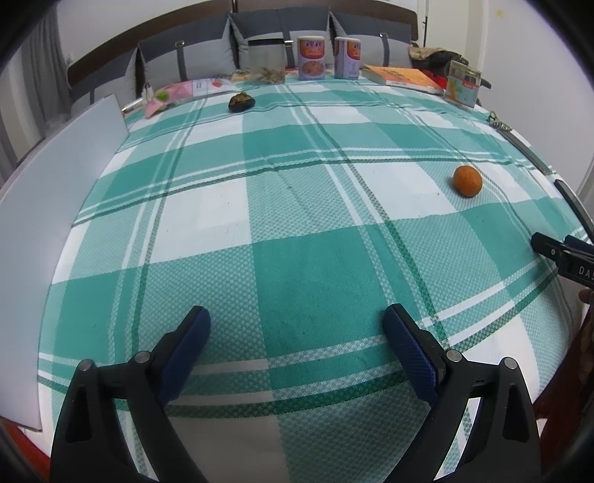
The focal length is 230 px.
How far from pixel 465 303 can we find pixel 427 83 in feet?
2.119

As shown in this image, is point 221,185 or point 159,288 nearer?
point 159,288

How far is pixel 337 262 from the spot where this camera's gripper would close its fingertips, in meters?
0.036

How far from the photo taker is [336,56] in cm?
41.6

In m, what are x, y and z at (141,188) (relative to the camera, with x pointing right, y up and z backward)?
(-0.159, 0.060, -0.196)

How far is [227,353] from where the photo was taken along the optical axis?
0.334 ft

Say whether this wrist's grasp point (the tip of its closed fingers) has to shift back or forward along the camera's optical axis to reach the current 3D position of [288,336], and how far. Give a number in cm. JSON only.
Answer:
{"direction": "back", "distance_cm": 2.4}

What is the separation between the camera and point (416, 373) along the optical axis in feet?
0.228

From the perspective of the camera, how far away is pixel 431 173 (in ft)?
0.622

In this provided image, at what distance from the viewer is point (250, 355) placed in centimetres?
10.1

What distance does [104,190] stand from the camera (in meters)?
0.205

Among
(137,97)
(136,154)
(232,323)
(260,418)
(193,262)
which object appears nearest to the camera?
(260,418)

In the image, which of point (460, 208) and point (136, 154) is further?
point (136, 154)

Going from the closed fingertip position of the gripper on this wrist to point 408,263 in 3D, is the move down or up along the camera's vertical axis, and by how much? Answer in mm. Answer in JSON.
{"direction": "up", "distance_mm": 24}

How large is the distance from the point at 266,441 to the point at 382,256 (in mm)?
119

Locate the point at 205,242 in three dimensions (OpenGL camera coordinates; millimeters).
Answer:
(-60, 3, -147)

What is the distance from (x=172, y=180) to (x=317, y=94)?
1.017 feet

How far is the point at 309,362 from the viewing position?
0.098 metres

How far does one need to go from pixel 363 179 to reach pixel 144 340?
19.7 cm

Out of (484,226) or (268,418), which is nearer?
(268,418)

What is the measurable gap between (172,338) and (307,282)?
75 mm

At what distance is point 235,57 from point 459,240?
138.0 cm

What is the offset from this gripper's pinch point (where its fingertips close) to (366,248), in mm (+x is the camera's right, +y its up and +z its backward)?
(45, 34, -7)

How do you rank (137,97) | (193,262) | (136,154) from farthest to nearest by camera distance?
(137,97) > (136,154) > (193,262)

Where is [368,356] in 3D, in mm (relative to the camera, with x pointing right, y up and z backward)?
(35, -53, -97)

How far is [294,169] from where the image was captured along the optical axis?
0.629 feet

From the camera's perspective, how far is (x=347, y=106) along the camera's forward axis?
303mm
